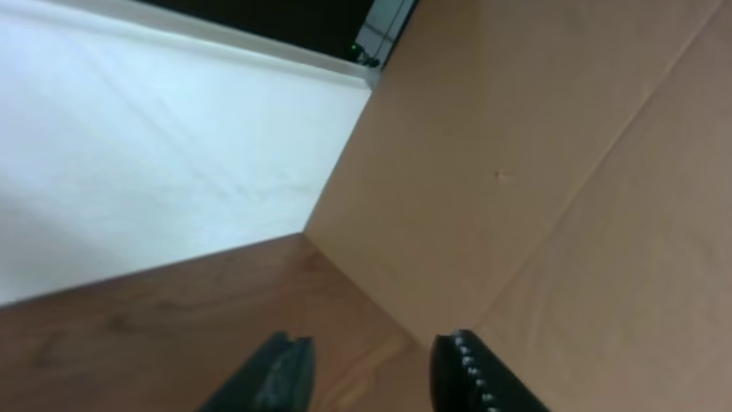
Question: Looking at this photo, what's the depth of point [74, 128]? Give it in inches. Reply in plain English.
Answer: Point [74, 128] appears at a camera distance of 19 inches.

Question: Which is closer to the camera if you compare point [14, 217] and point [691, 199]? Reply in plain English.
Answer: Out of point [14, 217] and point [691, 199], closest to the camera is point [14, 217].

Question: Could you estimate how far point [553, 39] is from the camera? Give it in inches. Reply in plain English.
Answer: Looking through the camera, point [553, 39] is about 28 inches away.

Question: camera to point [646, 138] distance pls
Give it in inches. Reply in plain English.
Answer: The z-distance from the camera to point [646, 138] is 26 inches.

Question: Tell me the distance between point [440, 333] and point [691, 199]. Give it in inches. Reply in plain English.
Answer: The Euclidean distance from point [440, 333] to point [691, 199] measures 19 inches.

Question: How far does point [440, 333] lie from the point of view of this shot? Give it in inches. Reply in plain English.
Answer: The distance from the camera to point [440, 333] is 34 inches.

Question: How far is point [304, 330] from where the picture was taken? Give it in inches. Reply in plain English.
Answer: From the viewpoint of this photo, point [304, 330] is 30 inches away.

